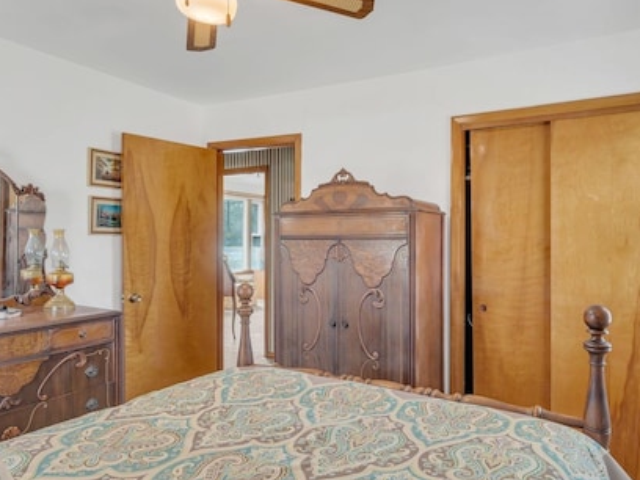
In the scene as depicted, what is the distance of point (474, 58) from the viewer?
3.09 metres

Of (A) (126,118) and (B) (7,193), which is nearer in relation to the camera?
(B) (7,193)

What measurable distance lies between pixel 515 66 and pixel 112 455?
2.90m

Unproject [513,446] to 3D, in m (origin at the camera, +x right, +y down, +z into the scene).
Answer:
(0.52, 0.55, 1.28)

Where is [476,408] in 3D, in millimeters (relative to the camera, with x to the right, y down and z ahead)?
(516, 556, 1585)

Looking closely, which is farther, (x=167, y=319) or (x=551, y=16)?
(x=167, y=319)

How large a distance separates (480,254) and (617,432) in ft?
4.15

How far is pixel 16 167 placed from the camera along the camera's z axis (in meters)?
3.08

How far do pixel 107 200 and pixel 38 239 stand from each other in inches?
23.6

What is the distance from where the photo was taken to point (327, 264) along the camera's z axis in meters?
2.88

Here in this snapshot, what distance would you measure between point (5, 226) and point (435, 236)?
2.52 metres

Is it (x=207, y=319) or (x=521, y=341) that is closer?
(x=521, y=341)

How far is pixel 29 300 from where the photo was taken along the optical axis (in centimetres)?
301

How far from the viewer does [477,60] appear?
3100 millimetres

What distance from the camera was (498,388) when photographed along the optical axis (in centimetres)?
307

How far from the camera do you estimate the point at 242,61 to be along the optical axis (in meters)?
3.22

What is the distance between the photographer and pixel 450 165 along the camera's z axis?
3192 millimetres

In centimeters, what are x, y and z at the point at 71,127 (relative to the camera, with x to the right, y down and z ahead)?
(-160, -72, 335)

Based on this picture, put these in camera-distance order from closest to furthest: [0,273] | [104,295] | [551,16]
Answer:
[551,16], [0,273], [104,295]

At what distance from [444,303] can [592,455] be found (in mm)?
1832

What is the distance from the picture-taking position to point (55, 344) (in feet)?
8.54

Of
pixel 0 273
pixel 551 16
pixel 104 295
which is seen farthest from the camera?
pixel 104 295

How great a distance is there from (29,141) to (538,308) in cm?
326
